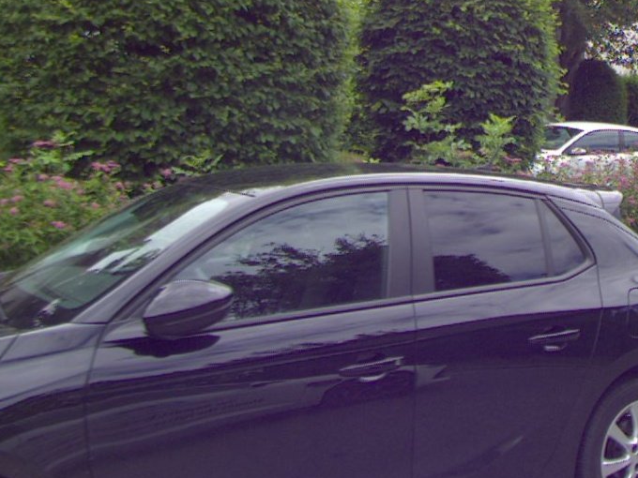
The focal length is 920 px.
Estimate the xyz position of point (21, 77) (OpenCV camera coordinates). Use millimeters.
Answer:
(-2205, -1190, 7352)

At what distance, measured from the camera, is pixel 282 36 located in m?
7.50

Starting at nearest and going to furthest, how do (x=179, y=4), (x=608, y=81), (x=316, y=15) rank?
(x=179, y=4)
(x=316, y=15)
(x=608, y=81)

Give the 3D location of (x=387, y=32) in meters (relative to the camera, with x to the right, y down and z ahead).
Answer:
(0.70, -2.02, 9.29)

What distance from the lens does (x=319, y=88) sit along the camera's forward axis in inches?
306

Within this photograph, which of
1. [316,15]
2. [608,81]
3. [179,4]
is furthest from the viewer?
[608,81]

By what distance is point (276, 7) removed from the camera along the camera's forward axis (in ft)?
24.0

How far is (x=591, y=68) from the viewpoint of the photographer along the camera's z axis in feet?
73.1

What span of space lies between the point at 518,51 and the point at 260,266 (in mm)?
5679

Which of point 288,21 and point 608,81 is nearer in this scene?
point 288,21

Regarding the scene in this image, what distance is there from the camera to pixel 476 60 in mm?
9131

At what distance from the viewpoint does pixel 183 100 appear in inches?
285

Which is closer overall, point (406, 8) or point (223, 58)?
point (223, 58)

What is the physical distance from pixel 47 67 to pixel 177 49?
95 centimetres

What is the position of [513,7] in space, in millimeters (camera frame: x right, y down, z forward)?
(2009, -2308, 9288)

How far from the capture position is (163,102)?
7.15 m

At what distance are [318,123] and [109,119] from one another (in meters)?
1.75

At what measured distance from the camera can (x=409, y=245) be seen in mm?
3300

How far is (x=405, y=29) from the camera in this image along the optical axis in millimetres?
9162

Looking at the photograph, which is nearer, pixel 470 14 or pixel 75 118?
pixel 75 118

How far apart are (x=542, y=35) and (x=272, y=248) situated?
20.4ft

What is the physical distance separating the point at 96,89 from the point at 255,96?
117 cm

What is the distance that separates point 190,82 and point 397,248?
13.7ft
